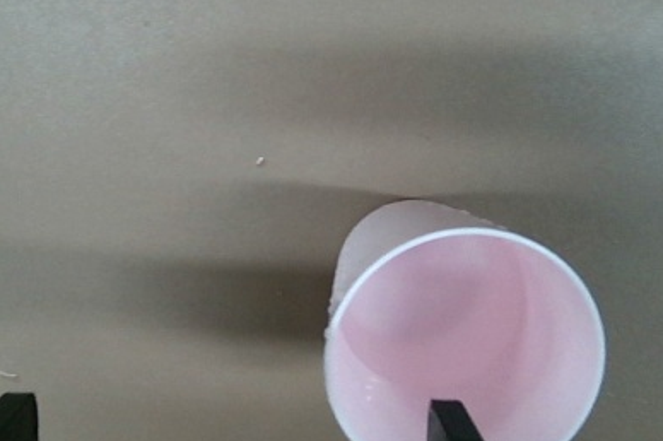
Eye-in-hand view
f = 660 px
Give a pixel on the pink cup, and its distance along the optical axis in cm.
Answer:
(467,341), 25.1 centimeters
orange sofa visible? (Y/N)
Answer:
N
